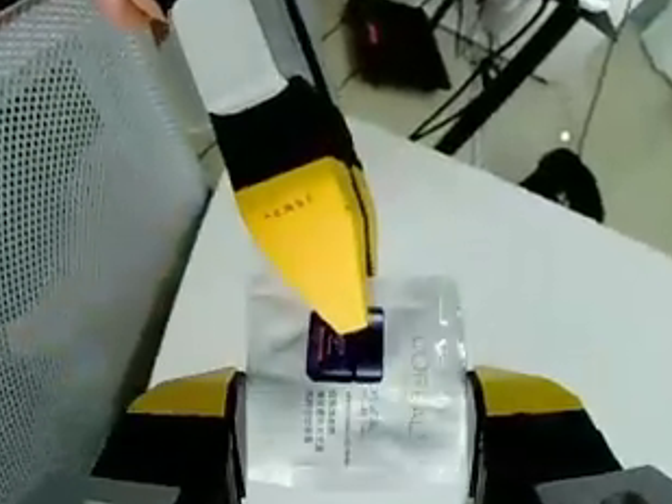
pixel (x=386, y=118) distance from lens:
139.9 cm
estimated depth of pixel (x=338, y=418):
12.6 cm
pixel (x=564, y=218) camera depth:
44.1 cm
farther from lens, pixel (x=35, y=324) or pixel (x=9, y=172):
pixel (x=35, y=324)
